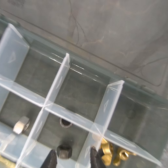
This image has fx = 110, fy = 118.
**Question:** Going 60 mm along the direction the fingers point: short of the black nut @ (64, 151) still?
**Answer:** No

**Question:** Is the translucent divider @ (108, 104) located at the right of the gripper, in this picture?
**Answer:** Yes

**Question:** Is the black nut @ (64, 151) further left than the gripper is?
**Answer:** Yes

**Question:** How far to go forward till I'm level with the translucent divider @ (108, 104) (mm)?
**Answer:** 57 mm

